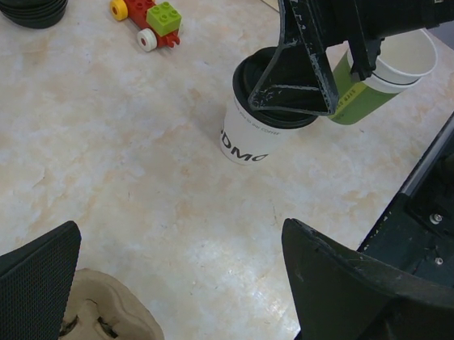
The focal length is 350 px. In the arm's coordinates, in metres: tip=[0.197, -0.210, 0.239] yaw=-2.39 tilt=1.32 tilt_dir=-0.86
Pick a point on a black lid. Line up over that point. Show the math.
Black lid: pixel (281, 119)
Going straight down, the gripper lands at: (144, 297)
Error right in the image ~ 0.111 m
Error up in the image ~ 0.147 m
Image right, in the arm's axes = (cos(yaw), sin(yaw)) = (cos(-2.39), sin(-2.39)) = (-0.731, -0.683)
Image up, in the arm's axes = (-sin(yaw), cos(yaw)) = (0.683, -0.731)
Move = error right * image right + error up * image up = 0.111 * (-0.731, -0.683) + 0.147 * (0.683, -0.731) = (0.019, -0.183) m
Target = tip + move = (0.197, -0.210) + (0.019, -0.183) = (0.216, -0.393) m
Length of the move = sqrt(0.019**2 + (-0.183)**2) = 0.184 m
Lined up before moving (within 0.02 m)? 0.184 >= 0.02, so no
